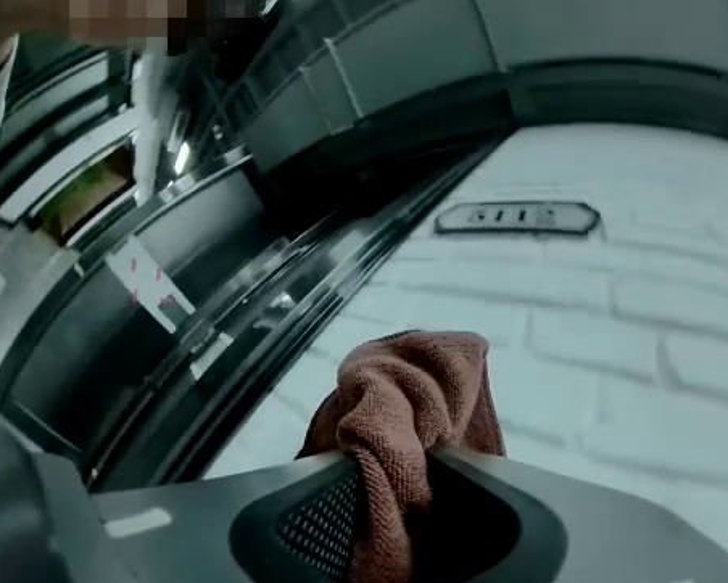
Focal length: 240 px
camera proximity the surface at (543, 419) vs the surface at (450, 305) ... The surface at (543, 419)
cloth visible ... Yes
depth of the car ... Not found
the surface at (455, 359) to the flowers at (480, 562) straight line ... Not in this picture
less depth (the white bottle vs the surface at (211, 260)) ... White bottle not found
